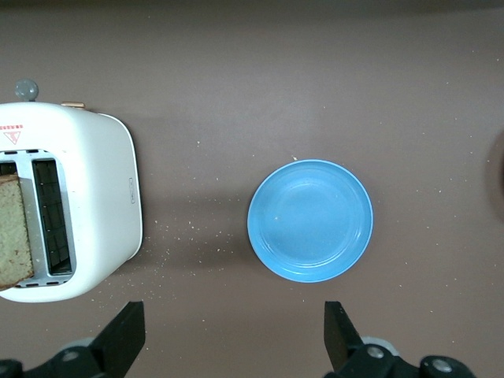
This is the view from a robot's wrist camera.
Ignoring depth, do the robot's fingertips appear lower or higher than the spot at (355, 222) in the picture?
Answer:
lower
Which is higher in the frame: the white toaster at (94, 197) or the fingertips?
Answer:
the white toaster at (94, 197)
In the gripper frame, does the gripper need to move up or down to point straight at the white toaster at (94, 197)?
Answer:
up
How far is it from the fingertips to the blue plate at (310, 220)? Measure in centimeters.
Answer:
34.9
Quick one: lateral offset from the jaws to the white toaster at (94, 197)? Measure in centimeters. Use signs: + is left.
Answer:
16.8
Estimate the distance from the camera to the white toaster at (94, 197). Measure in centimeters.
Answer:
33.8
